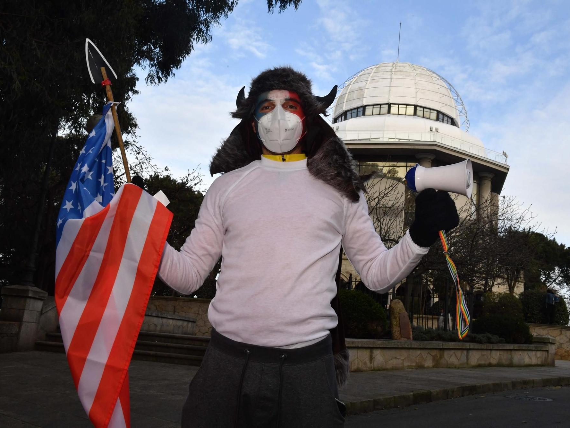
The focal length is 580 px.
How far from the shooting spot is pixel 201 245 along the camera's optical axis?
258cm

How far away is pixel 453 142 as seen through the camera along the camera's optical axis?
42.0 metres

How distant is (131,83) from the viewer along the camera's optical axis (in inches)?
492

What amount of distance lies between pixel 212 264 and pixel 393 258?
81 centimetres

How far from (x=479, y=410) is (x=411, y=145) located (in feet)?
103

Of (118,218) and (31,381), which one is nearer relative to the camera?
(118,218)

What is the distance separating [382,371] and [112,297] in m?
8.99

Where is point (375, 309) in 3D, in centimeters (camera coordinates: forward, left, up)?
(1163, -181, -191)

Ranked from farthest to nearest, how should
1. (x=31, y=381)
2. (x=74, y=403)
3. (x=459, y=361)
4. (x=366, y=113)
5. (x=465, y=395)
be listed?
(x=366, y=113), (x=459, y=361), (x=465, y=395), (x=31, y=381), (x=74, y=403)

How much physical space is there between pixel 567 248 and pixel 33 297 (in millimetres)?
52127

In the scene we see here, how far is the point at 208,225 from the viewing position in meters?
2.58

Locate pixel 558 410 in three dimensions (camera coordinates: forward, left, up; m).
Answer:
(7.58, -3.58, -2.57)

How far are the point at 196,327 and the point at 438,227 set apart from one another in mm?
14931

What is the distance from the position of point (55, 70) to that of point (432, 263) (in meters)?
10.8

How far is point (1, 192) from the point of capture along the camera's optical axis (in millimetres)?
15466

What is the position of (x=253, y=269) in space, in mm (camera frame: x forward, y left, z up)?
(2260, 123, -214)

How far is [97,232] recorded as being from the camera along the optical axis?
100 inches

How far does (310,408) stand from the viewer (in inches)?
84.3

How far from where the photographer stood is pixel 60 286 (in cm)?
252

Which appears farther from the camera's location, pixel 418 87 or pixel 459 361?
pixel 418 87

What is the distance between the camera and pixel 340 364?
8.25 feet

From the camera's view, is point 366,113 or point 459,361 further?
point 366,113

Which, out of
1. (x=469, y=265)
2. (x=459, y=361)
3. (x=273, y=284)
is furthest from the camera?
(x=469, y=265)
